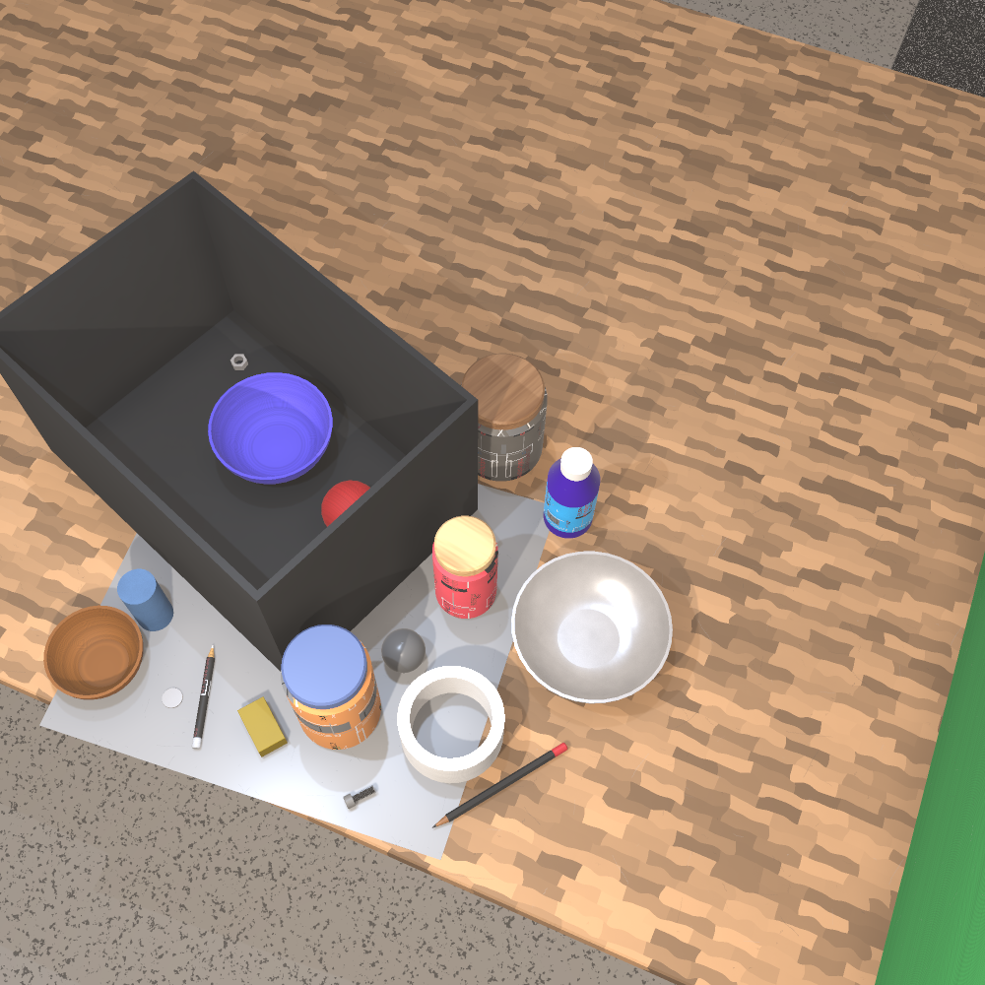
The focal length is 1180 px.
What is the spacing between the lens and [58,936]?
1.90 m

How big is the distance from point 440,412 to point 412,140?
51.4 centimetres

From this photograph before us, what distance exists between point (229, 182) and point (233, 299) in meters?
0.20

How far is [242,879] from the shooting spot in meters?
1.95

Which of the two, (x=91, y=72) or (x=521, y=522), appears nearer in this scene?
(x=521, y=522)

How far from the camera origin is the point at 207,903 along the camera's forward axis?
1.93 meters

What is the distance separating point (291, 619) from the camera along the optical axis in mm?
1026

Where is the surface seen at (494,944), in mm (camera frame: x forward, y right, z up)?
(1906, 4, -731)

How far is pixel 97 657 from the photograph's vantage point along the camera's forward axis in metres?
1.15

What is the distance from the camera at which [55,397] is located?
1.20 m

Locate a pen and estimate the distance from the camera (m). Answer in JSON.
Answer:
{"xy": [203, 700], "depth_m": 1.126}

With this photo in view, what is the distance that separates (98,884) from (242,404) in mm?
1081

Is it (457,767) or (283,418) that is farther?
(283,418)

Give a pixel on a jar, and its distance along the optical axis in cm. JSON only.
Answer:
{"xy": [507, 415], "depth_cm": 114.3}

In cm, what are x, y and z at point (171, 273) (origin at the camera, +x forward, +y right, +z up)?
(121.1, -33.0, 22.5)

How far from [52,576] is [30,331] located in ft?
0.82

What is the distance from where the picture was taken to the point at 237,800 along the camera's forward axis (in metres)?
2.00

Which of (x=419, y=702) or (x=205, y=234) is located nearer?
(x=419, y=702)

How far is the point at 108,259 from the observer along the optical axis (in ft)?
3.69
